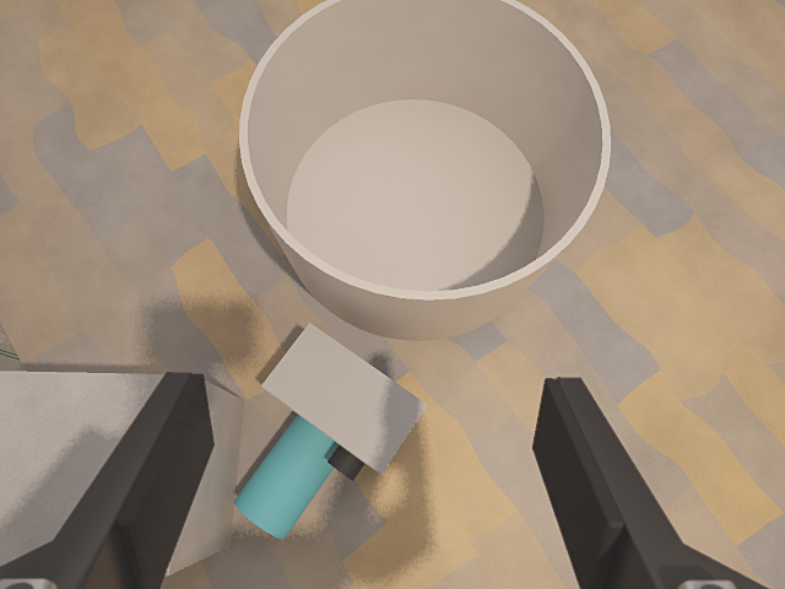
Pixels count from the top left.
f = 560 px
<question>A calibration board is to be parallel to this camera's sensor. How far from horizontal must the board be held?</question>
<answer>18°.</answer>
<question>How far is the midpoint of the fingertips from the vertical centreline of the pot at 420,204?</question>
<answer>13.8 cm.</answer>
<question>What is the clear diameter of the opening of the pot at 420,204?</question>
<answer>15.8 cm.</answer>
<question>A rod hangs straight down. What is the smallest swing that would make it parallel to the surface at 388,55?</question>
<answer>2°.</answer>
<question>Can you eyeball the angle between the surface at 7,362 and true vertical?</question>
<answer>0°.</answer>
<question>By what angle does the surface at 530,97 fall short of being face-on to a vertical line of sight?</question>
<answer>88°.</answer>
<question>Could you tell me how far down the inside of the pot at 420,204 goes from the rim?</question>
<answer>8.5 cm.</answer>
